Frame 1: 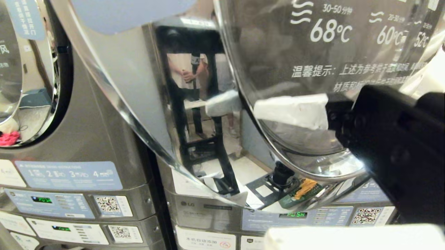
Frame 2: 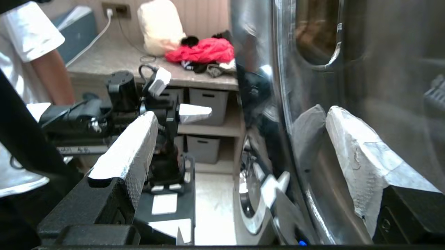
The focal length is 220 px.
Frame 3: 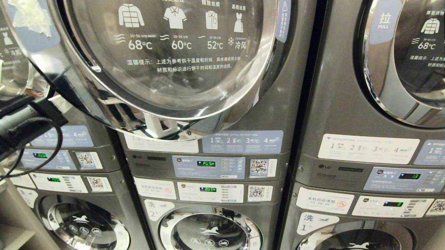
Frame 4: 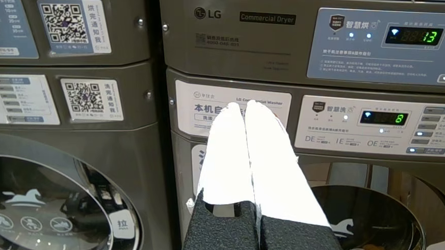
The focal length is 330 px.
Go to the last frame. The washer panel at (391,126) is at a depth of 0.54 m.
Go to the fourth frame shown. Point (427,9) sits 0.43 m from the camera.
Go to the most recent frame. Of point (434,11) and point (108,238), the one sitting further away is point (108,238).
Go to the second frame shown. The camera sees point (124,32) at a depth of 1.36 m.
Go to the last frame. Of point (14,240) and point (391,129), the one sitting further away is point (14,240).
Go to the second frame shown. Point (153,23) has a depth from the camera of 1.14 m.
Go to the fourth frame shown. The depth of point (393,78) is 0.49 m.
